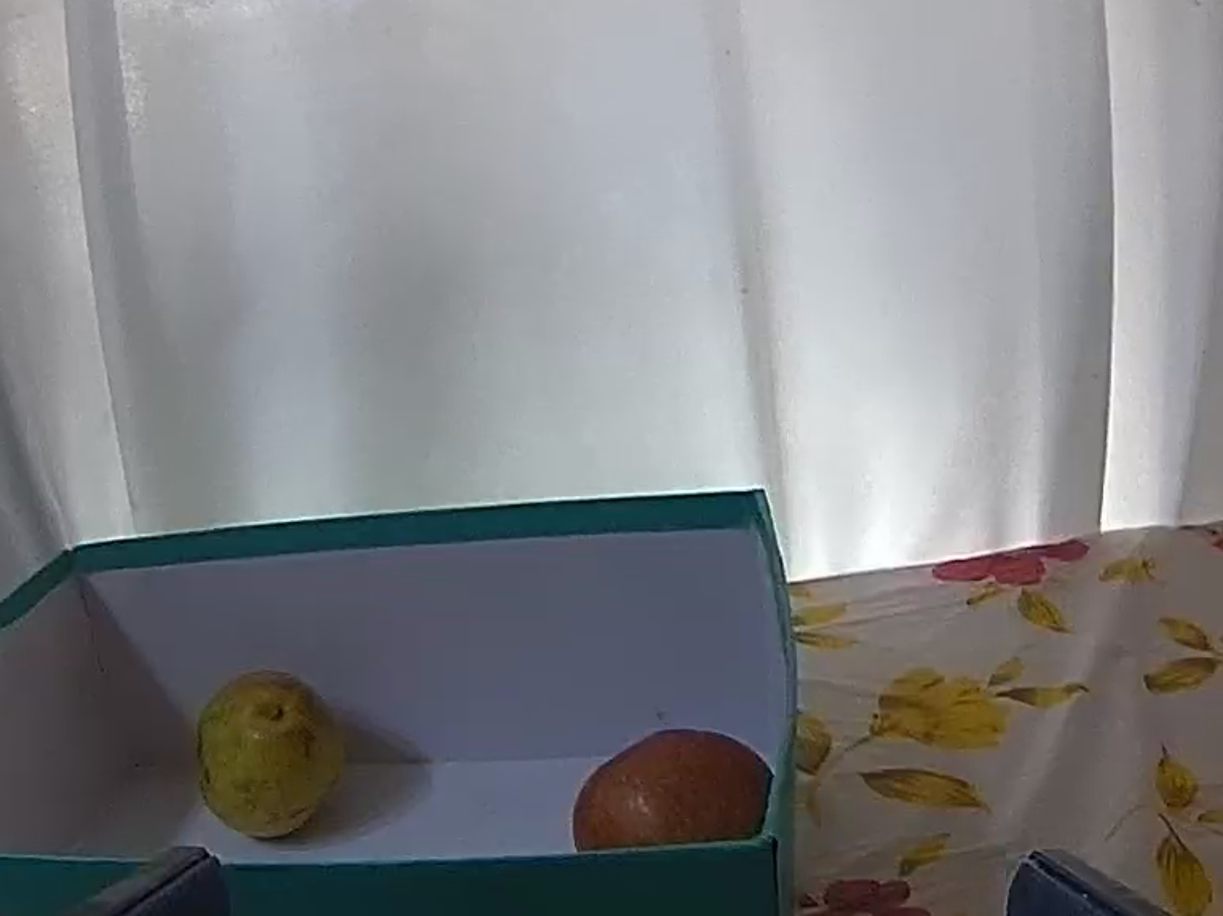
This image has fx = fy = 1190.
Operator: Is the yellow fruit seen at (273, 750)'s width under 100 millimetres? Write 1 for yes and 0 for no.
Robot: 1
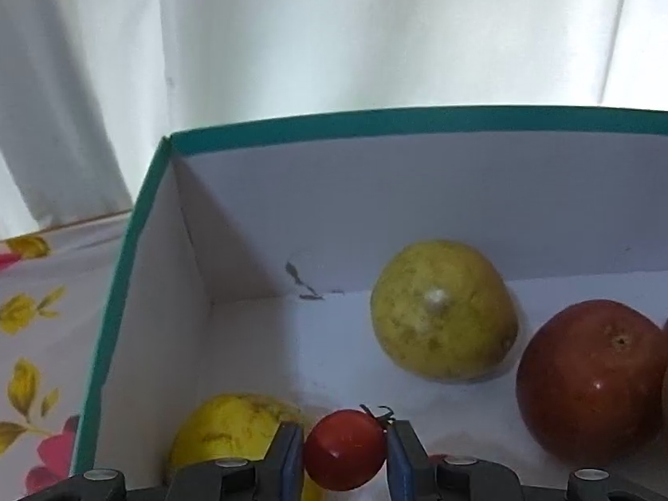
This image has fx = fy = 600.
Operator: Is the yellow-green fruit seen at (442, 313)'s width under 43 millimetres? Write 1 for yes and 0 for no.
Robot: 0
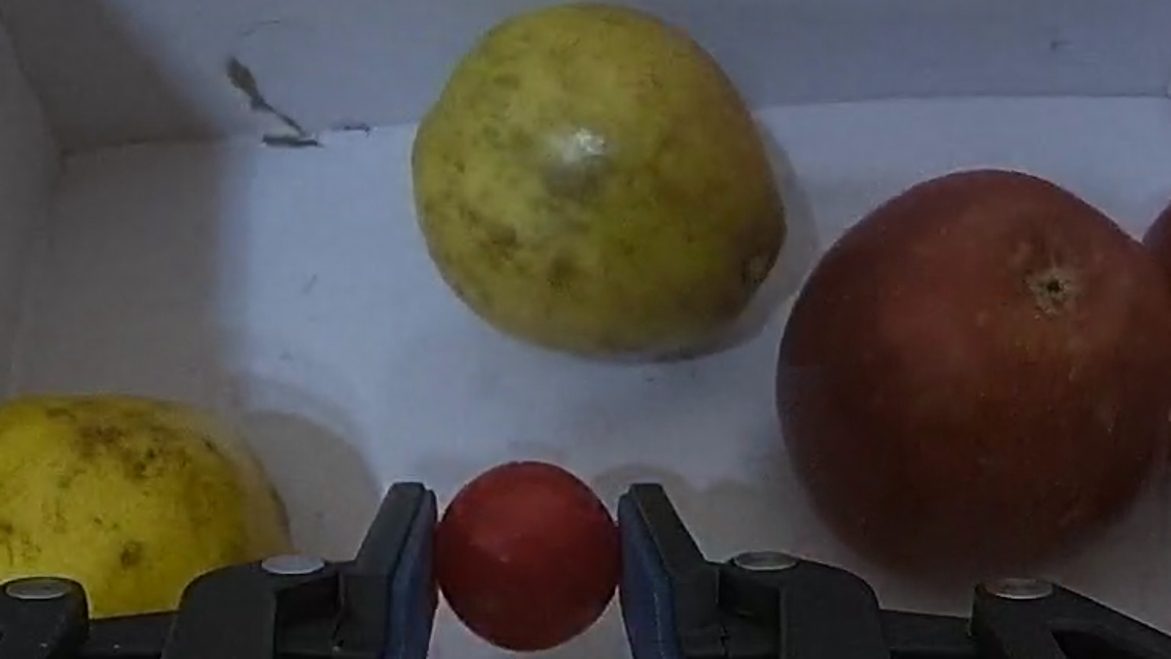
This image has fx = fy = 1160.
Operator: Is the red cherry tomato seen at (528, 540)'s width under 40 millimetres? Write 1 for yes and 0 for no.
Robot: 1
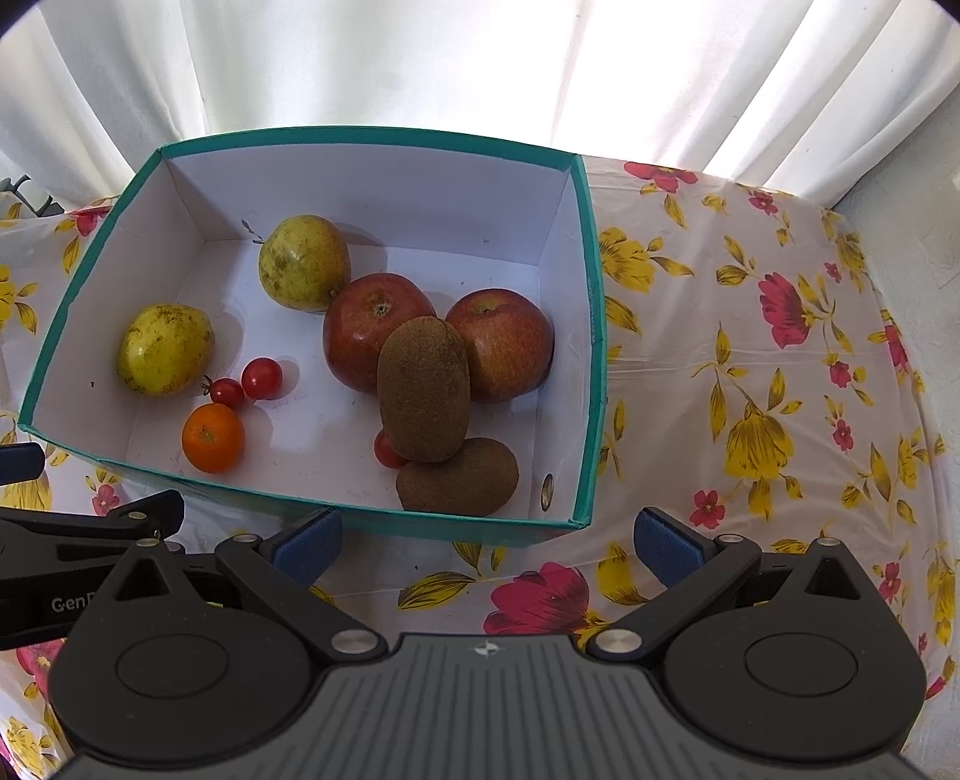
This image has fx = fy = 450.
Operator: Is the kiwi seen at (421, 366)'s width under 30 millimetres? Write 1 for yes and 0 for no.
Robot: 0
